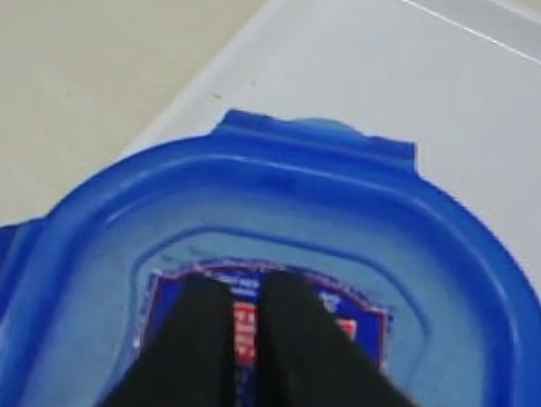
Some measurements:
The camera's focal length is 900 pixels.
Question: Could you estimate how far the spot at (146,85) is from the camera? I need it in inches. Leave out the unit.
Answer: 15.6

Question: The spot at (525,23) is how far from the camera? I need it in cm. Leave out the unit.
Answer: 40.5

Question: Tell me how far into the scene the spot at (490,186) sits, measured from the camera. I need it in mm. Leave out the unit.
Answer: 374

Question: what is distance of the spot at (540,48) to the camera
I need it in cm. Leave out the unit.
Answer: 40.8

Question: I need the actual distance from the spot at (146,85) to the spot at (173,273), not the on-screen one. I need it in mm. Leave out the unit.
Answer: 264

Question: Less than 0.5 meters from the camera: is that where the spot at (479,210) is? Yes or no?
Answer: Yes

